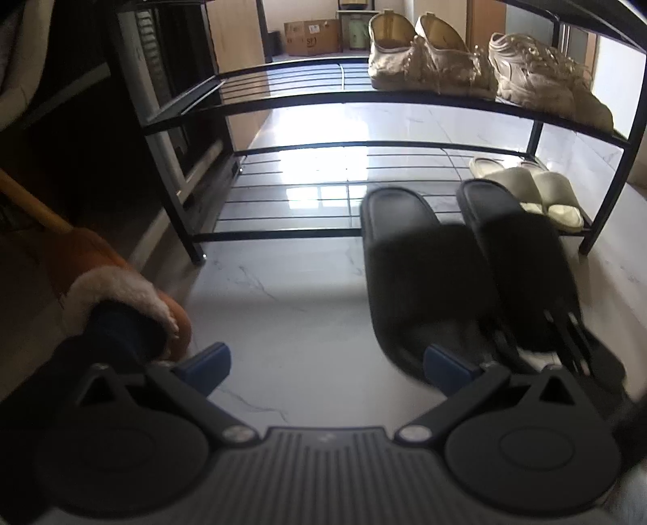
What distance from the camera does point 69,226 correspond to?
13.33 inches

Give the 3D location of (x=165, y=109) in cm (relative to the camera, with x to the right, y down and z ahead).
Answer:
(-23.7, -24.6, 35.0)

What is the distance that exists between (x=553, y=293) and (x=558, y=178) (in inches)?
14.73

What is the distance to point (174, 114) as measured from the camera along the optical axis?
1.160 feet

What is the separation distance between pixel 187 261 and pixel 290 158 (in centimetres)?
37.8

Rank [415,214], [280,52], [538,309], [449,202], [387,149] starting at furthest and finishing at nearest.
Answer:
1. [280,52]
2. [387,149]
3. [449,202]
4. [415,214]
5. [538,309]

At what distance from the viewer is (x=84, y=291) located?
10.90 inches

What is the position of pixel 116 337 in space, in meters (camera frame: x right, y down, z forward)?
(-0.236, 0.071, 0.274)

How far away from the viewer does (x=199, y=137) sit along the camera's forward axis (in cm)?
62.8

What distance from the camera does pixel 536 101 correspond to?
0.889 ft

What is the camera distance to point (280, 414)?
32.7cm

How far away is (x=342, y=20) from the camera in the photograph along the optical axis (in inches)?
77.17

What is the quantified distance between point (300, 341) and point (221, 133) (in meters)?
0.54

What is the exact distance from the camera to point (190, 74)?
491mm

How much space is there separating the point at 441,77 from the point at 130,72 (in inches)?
14.85

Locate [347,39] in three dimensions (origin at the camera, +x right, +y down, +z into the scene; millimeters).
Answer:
(209, -2153, 2112)

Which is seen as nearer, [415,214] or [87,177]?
[415,214]

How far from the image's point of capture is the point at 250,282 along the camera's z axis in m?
0.46

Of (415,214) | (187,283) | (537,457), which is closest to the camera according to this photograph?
(537,457)

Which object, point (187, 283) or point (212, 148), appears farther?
point (212, 148)

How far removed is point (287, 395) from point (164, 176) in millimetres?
343

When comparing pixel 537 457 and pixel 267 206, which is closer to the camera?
pixel 537 457

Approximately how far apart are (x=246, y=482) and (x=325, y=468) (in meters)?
0.01
